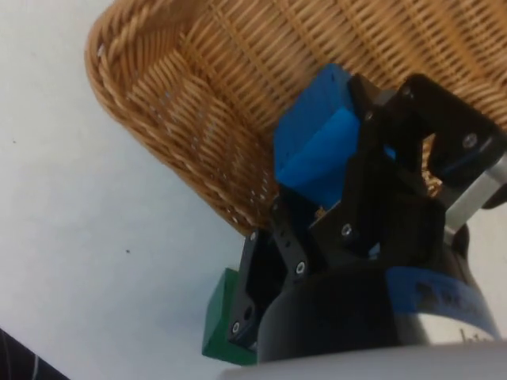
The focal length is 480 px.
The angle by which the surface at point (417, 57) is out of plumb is 86 degrees.
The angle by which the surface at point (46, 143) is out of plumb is 90 degrees.
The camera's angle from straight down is 35 degrees.
